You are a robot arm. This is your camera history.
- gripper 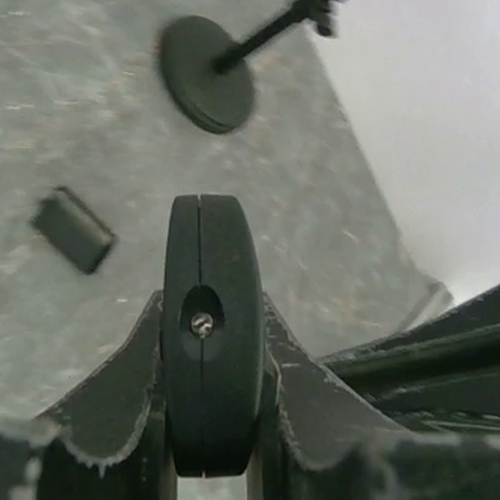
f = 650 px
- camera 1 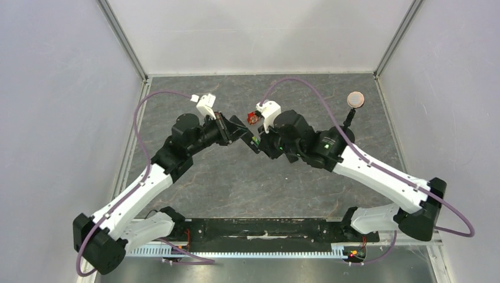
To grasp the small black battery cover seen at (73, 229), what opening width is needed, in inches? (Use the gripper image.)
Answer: 1.5 inches.
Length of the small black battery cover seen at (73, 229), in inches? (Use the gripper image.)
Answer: 2.4 inches.
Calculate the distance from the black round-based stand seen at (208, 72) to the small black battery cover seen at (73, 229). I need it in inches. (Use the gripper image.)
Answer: 8.6 inches.
